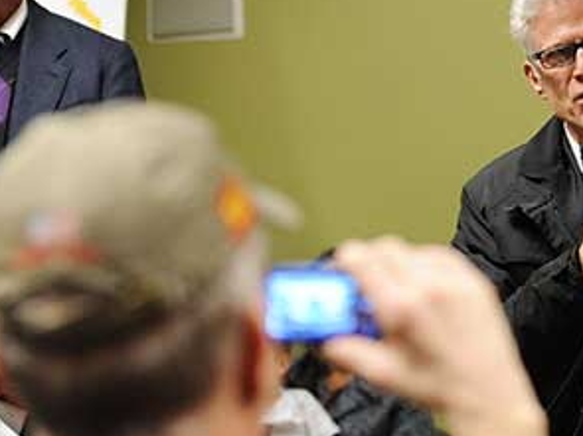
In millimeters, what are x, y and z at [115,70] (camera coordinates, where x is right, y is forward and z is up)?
(-322, 3187, 271)

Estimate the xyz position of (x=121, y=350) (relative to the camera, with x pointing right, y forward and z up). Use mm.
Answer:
(-100, 1022, -78)

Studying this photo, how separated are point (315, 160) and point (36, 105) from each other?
254 cm

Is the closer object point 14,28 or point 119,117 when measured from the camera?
point 119,117

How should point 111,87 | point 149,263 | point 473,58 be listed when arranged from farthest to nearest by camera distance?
point 473,58 > point 111,87 > point 149,263

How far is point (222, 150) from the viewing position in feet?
3.46

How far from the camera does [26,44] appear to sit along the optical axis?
3.16 metres

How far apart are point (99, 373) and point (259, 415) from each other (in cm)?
11

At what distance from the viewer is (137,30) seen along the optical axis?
570 cm

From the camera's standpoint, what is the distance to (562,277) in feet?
10.3

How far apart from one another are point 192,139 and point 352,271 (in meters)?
0.16

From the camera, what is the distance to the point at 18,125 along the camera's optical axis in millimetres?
3086

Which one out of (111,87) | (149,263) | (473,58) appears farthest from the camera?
(473,58)

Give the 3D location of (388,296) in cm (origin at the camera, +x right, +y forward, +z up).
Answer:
(6, 111, -5)

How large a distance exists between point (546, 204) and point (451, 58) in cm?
216

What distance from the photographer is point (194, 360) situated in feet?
3.38

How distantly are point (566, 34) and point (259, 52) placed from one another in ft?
7.74

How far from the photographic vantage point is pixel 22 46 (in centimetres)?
317

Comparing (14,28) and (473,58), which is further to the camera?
(473,58)

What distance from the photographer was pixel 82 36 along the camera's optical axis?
3200 mm

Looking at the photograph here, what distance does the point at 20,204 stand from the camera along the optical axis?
1019 mm

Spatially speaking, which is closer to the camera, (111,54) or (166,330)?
(166,330)

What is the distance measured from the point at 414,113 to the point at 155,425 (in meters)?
4.50
